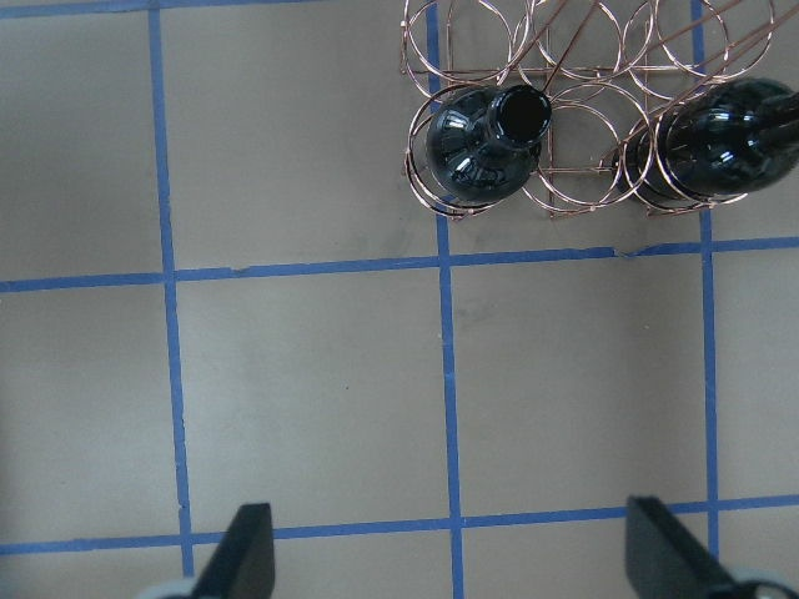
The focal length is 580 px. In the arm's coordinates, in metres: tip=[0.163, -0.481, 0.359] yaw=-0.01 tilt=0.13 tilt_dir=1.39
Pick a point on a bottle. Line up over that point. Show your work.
Bottle: pixel (476, 162)
Where the gripper would land: (408, 370)
Error right in the picture ≈ 0.037 m
Error up in the picture ≈ 0.140 m
Picture right, in the arm's axes = (cos(yaw), sin(yaw)) = (cos(-0.01), sin(-0.01)) = (1.000, -0.010)
Picture up, in the arm's axes = (-sin(yaw), cos(yaw)) = (0.010, 1.000)
Move = error right × picture right + error up × picture up = 0.037 × (1.000, -0.010) + 0.140 × (0.010, 1.000) = (0.038, 0.140) m
New position = tip + move = (0.163, -0.481) + (0.038, 0.140) = (0.201, -0.341) m
Length of the move = √(0.038² + 0.140²) = 0.145 m
Lined up to begin with (within 0.02 m)? 0.145 ≥ 0.02, so no
